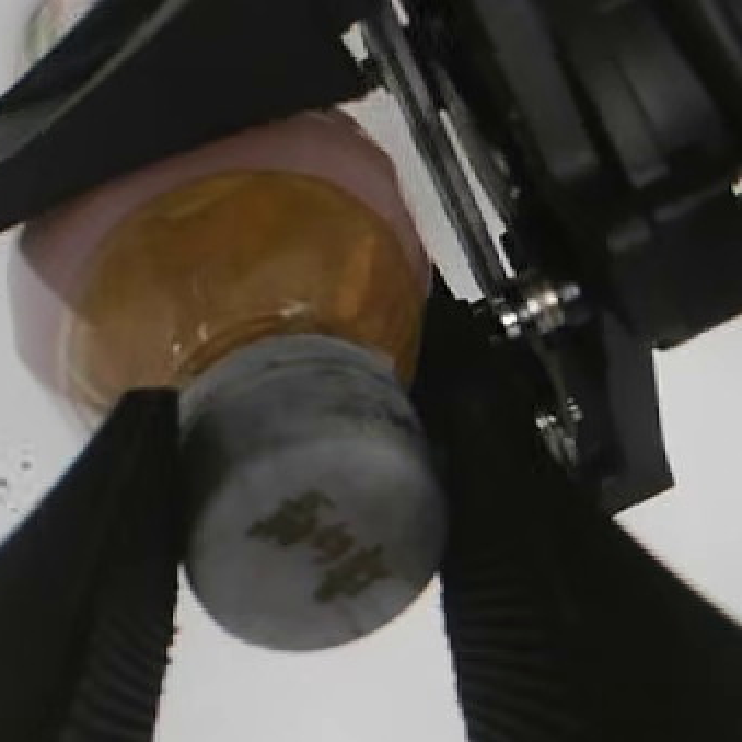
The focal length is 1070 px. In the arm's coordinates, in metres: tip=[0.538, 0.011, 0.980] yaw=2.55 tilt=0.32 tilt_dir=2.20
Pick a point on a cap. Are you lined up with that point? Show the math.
Cap: at (311, 519)
Going straight down, the gripper lands at: (316, 482)
Offset right in the picture: about -0.005 m
Offset up in the picture: about 0.009 m, after correcting for the viewing angle (in raw pixels, the point is below the landing spot)
Picture right, in the arm's axes = (cos(yaw), sin(yaw)) = (cos(2.55), sin(2.55)) = (-0.830, 0.558)
Picture up, in the arm's axes = (-sin(yaw), cos(yaw)) = (-0.558, -0.830)
Move = offset right * picture right + offset up * picture up = -0.005 * (-0.830, 0.558) + 0.009 * (-0.558, -0.830) = (-0.001, -0.010) m
Goal = tip + move = (0.538, 0.011) + (-0.001, -0.010) = (0.537, 0.001) m
Distance to move = sqrt((-0.001)^2 + (-0.010)^2) = 0.010 m
Lined up (within 0.02 m)? 0.010 < 0.02, so yes
